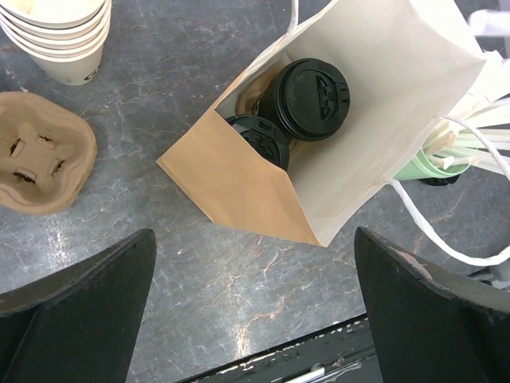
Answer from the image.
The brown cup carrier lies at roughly 35 cm from the camera.
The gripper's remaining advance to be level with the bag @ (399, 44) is 22 cm.
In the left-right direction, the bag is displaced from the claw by 13 cm to the right.
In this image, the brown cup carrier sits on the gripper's left.
